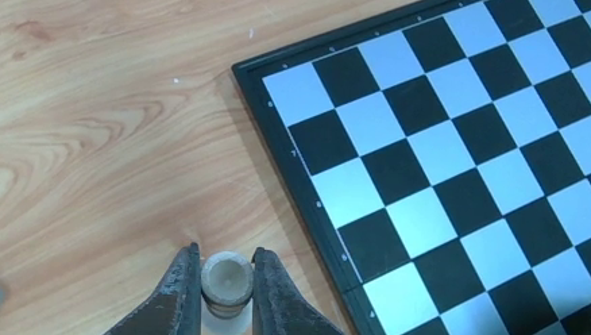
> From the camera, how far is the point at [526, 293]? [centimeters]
37.7 cm from the camera.
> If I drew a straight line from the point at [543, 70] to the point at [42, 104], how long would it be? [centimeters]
approx 34.3 cm
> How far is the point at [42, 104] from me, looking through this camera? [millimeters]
That's 358 mm.
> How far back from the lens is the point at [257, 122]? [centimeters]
Depth: 37.0 cm.
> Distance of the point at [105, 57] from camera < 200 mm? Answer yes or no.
no
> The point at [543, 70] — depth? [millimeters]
432 mm.
